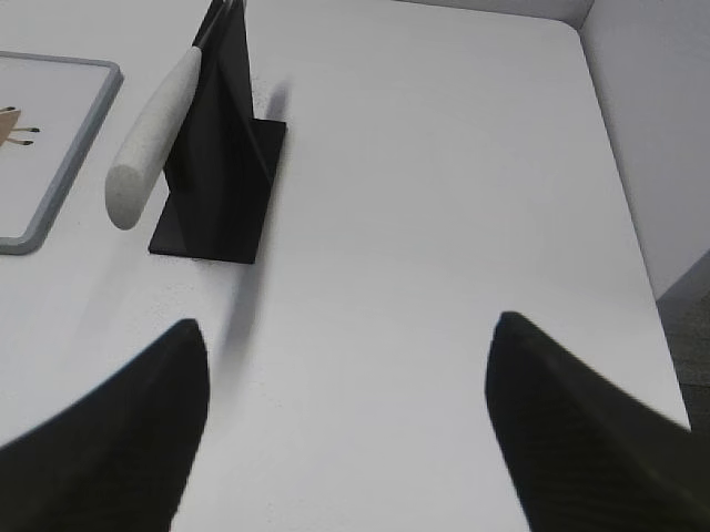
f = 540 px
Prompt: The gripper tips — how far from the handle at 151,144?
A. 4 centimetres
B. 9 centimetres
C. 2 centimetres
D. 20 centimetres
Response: D. 20 centimetres

